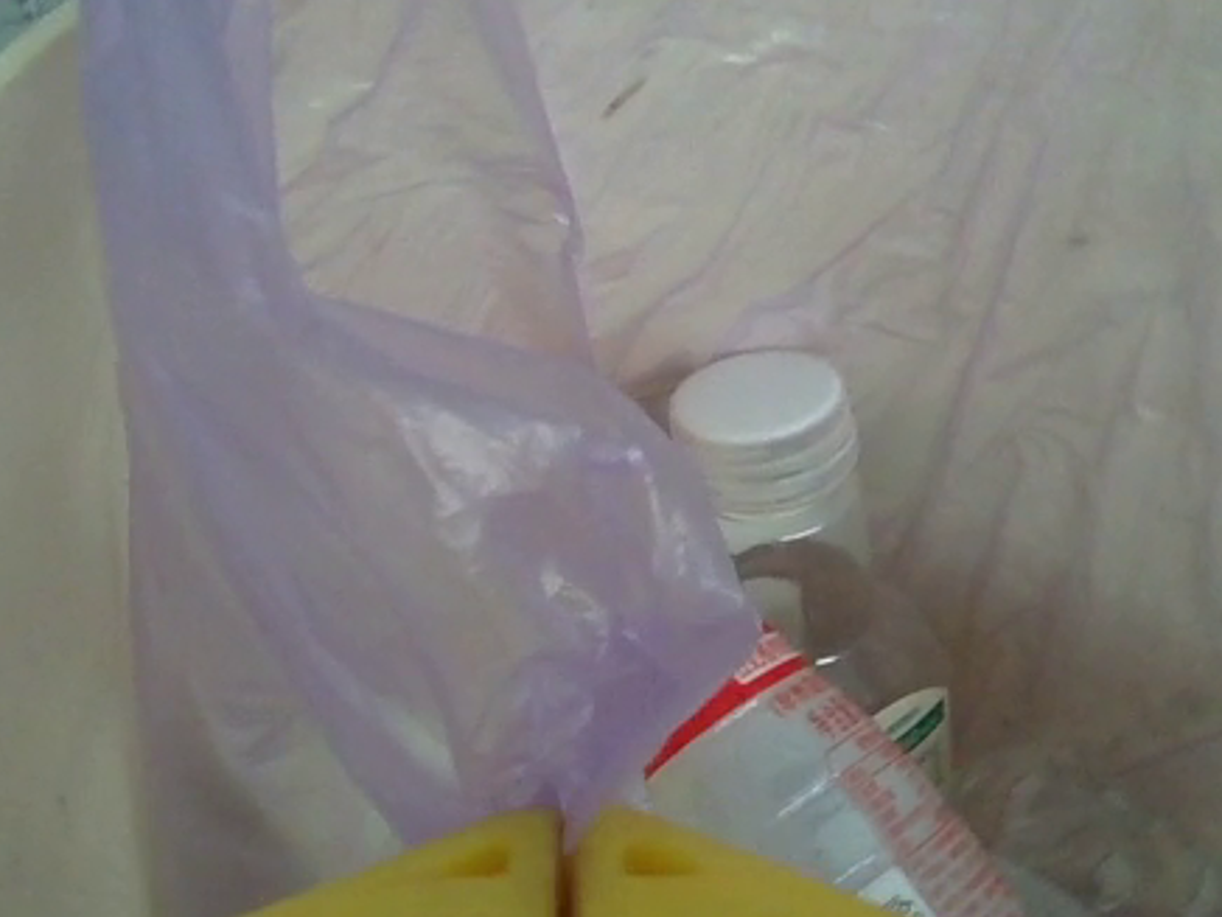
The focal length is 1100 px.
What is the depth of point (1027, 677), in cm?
26.2
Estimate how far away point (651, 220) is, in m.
0.21
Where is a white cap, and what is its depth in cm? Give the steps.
Pixel: (766, 422)
Edges: (730, 359), (815, 508)
Apparent size = sqrt((815 - 730)**2 + (508 - 359)**2) = 172 px
Real size ~ 3.7 cm
Distance = focal length * real size / apparent size = 1100 * 3.7 / 172 = 23.7 cm
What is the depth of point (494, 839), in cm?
8.2
